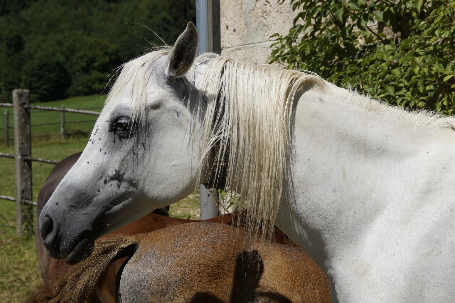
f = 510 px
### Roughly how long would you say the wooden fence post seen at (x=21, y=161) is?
116 cm, roughly.

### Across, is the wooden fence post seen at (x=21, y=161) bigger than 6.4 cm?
yep

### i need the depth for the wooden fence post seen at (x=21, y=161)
It's about 404 cm away.

